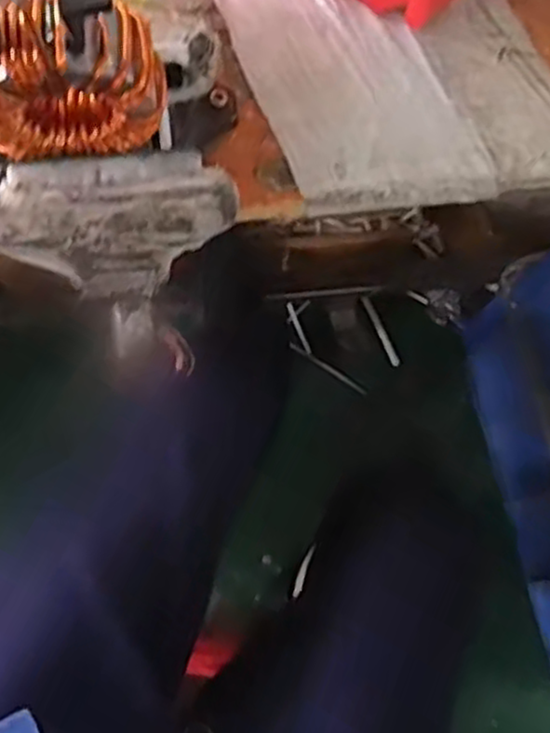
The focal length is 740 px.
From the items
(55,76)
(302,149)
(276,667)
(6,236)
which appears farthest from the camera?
(276,667)

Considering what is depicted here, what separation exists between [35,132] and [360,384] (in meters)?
0.96

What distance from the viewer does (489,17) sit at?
481 millimetres

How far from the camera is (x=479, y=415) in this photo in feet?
3.79

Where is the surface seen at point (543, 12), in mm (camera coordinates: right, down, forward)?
(186, -246, 493)

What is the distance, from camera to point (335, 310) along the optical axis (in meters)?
1.25

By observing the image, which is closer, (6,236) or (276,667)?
(6,236)

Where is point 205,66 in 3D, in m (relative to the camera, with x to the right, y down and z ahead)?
(-0.032, -0.140, 0.328)

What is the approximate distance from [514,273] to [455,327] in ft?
0.87

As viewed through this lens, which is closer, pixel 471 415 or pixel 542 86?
pixel 542 86

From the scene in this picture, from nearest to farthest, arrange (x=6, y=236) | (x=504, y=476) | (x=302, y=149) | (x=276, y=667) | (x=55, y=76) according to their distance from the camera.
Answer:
(x=55, y=76) → (x=6, y=236) → (x=302, y=149) → (x=276, y=667) → (x=504, y=476)

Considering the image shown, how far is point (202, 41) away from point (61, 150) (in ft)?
0.28

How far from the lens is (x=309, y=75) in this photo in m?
0.46

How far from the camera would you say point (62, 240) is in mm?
303

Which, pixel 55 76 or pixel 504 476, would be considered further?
pixel 504 476

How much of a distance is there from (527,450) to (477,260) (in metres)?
0.29

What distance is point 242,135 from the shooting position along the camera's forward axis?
0.45 meters

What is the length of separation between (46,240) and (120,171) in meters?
0.04

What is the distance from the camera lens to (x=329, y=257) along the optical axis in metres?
1.12

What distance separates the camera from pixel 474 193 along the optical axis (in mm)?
460

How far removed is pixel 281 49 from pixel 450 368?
0.81 metres

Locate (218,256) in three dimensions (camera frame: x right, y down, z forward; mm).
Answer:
(-83, -162, 1061)

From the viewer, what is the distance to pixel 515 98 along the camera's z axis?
0.47 m
